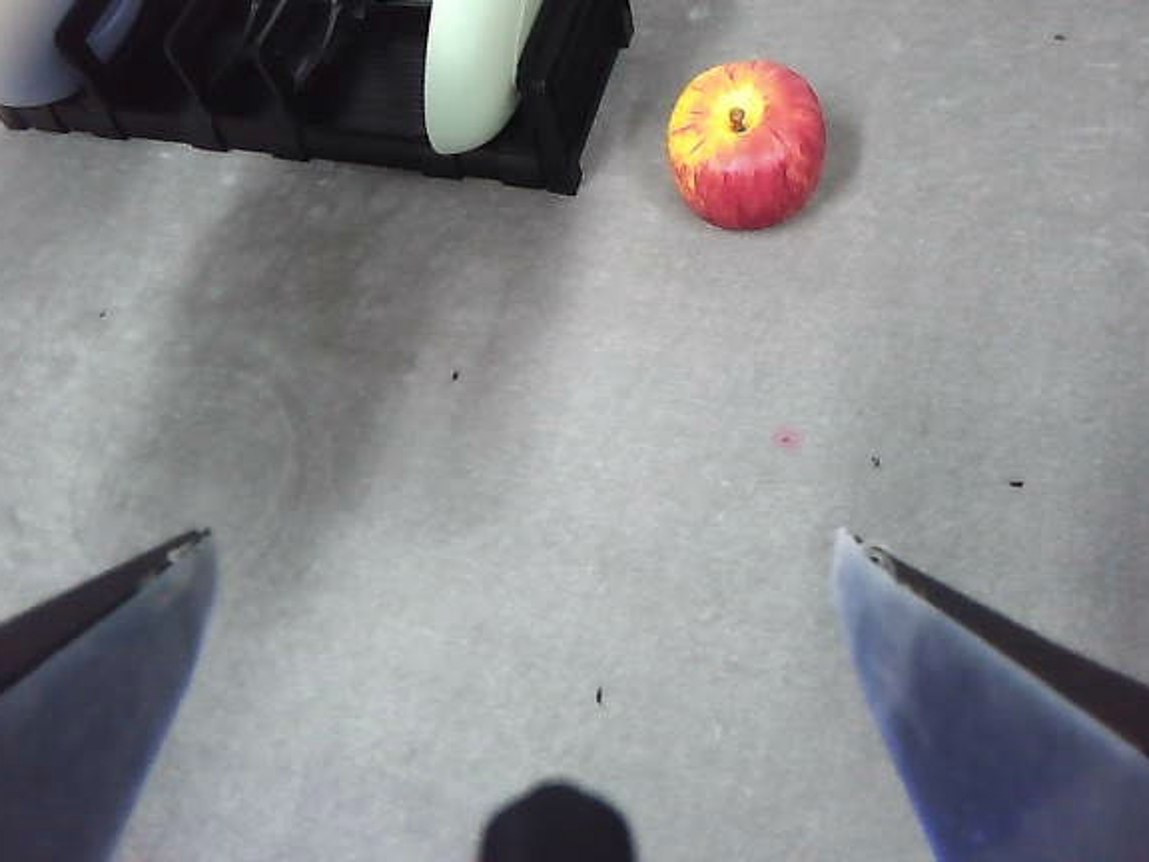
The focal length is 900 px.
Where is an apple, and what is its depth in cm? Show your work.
Location: (745, 124)
Edge pixels: (746, 60), (746, 228)
Size in pixels = 228 - 60 = 168 px
True size ~ 7.3 cm
Distance = focal length * true size / size in pixels = 900 * 7.3 / 168 = 39.1 cm
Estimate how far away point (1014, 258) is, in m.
0.401
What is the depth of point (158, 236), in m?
0.520
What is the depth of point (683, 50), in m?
0.502
